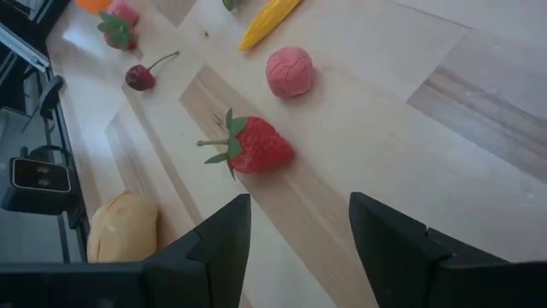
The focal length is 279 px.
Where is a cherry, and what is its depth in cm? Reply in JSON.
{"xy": [140, 77], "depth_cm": 25.0}
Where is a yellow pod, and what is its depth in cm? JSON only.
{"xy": [267, 20], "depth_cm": 19.0}
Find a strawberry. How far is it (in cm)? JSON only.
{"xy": [256, 147], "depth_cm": 14.2}
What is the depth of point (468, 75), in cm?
12.1
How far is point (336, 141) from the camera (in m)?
0.145
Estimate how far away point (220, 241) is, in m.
0.067
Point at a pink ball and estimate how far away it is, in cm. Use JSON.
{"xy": [289, 72], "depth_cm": 15.1}
